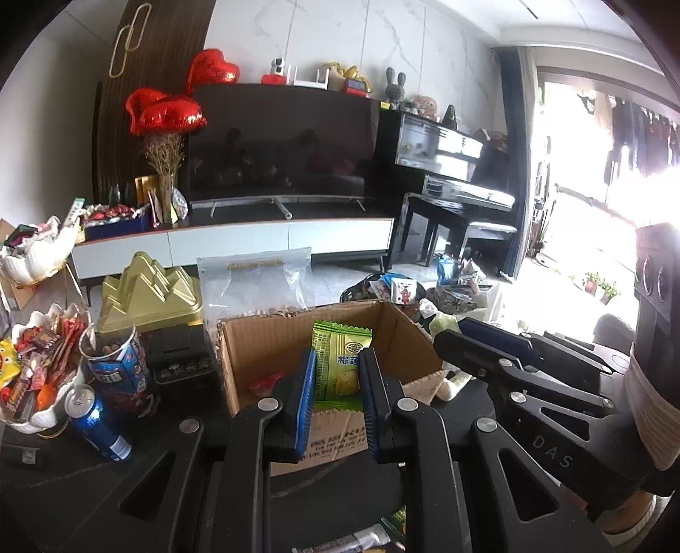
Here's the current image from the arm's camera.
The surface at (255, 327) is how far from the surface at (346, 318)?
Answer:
Close to 13 centimeters.
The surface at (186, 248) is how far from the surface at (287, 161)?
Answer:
Close to 77 centimeters.
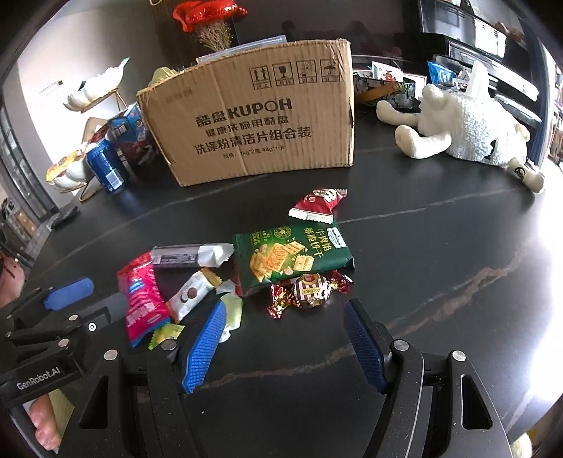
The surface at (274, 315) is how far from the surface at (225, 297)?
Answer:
Close to 4 centimeters.
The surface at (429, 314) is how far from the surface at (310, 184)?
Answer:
Close to 18 centimeters.
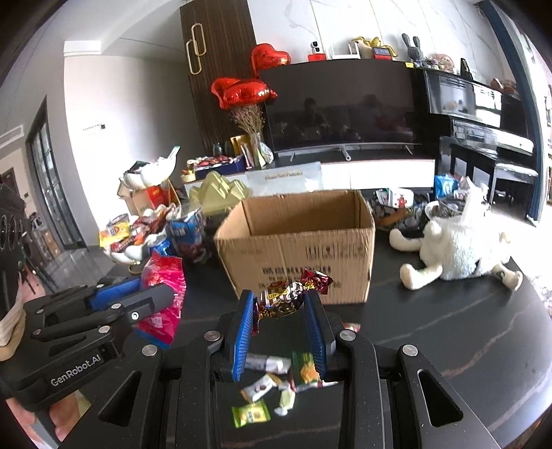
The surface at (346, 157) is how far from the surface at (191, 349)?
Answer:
Close to 151 centimeters.
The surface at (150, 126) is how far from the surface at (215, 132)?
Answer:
Close to 144 centimeters.
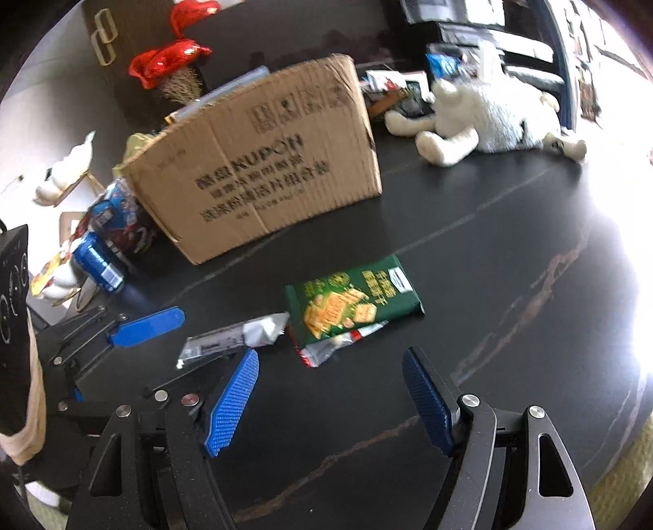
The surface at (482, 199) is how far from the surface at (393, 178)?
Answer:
Close to 11 centimeters.
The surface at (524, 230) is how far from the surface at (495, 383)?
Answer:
Close to 15 centimeters.
